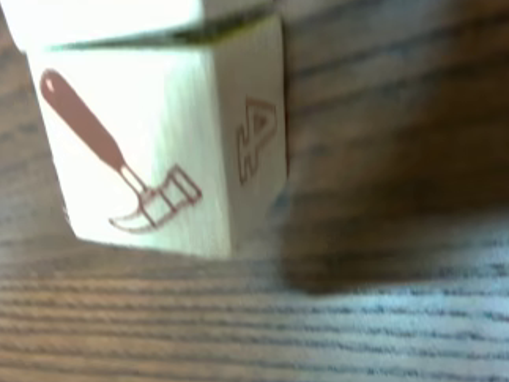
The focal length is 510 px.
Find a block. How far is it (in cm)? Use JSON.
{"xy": [164, 114], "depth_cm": 6.9}
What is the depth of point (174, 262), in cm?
12.2
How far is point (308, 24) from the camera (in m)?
0.085
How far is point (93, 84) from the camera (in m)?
0.070
